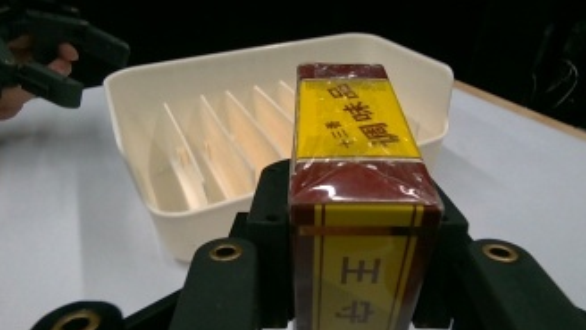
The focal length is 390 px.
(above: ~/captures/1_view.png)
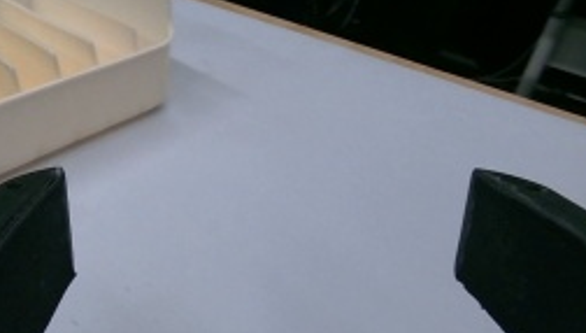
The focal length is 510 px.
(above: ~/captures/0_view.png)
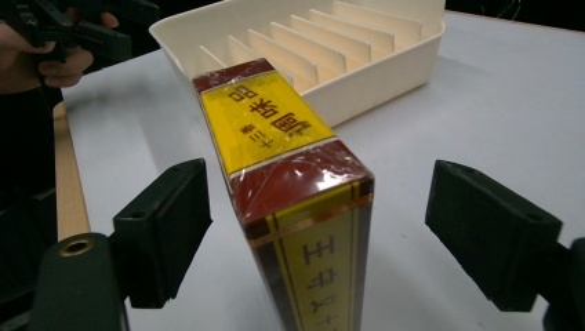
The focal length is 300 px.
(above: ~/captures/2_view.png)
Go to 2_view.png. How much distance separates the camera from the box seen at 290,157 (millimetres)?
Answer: Estimated at 55 mm.
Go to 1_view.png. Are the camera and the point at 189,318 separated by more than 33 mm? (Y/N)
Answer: Y
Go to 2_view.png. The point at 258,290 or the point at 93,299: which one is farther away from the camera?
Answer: It's the point at 258,290.
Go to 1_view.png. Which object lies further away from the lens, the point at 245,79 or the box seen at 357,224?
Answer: The point at 245,79, I'd say.
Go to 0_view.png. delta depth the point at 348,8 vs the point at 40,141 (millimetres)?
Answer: 1673 mm more distance.
